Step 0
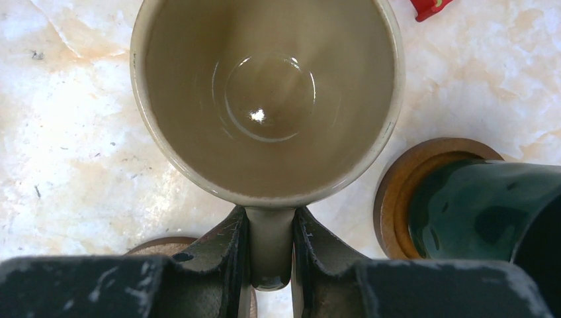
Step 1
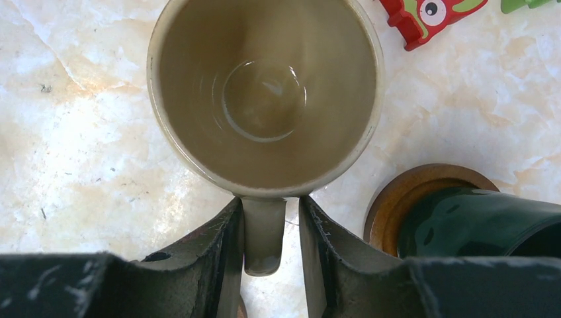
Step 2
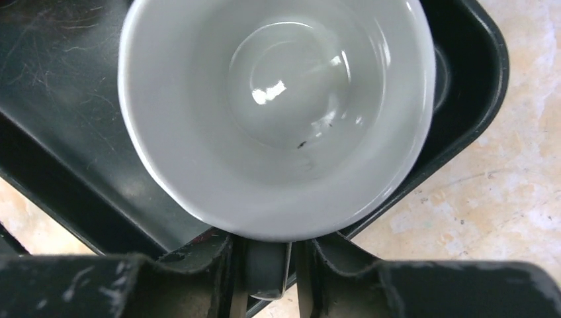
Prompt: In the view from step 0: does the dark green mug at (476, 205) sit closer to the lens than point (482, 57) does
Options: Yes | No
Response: Yes

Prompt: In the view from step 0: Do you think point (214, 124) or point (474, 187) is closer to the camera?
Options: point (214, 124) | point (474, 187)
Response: point (214, 124)

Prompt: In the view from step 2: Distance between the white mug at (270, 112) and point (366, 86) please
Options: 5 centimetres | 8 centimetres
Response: 5 centimetres

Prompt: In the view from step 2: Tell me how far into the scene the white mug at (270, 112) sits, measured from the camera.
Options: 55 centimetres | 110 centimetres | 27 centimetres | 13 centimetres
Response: 13 centimetres

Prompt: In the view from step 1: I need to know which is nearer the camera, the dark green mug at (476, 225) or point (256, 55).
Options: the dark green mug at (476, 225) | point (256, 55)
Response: the dark green mug at (476, 225)

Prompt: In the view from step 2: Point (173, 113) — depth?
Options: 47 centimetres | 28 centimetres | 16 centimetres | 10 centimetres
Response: 10 centimetres

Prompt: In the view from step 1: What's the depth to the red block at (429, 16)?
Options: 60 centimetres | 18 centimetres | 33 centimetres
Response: 18 centimetres

